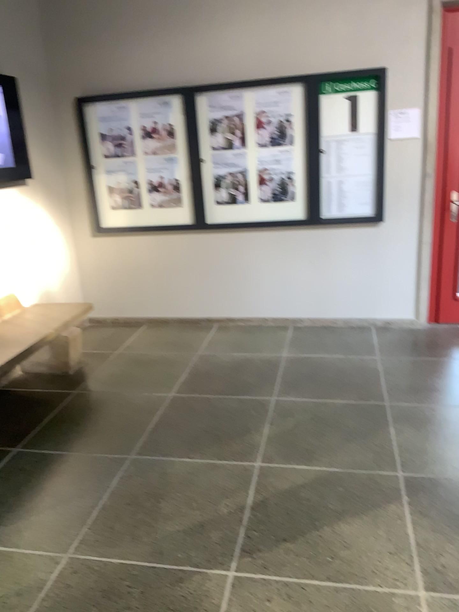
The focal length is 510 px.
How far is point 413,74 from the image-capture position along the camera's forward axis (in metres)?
3.73

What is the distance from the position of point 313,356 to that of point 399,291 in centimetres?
101

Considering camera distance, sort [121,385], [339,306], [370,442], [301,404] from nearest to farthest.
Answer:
[370,442] < [301,404] < [121,385] < [339,306]

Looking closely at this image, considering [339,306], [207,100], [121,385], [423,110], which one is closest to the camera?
[121,385]

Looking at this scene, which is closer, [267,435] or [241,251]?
[267,435]

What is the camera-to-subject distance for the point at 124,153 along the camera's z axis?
4.32 meters

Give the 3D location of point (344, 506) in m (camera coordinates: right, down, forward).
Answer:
(0.50, 0.88, 2.23)

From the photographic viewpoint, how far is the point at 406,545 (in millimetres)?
2006

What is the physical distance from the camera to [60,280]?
4535mm

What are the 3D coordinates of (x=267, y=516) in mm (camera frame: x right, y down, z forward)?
(160, 912, 2201)

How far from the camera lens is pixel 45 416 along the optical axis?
3150 millimetres

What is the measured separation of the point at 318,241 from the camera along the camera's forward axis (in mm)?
4266

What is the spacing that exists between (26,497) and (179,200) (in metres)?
2.70

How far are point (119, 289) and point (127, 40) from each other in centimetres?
208

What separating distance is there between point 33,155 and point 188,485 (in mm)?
3089

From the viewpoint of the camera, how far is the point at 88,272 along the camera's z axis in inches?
187

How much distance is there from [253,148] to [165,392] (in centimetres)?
207

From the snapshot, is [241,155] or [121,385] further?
[241,155]

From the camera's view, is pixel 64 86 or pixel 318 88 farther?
pixel 64 86

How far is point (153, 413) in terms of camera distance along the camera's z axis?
312cm

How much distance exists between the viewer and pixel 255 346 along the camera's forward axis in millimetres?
4012

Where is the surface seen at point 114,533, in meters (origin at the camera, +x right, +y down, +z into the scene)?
(-0.49, 0.97, 2.16)

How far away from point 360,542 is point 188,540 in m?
0.69
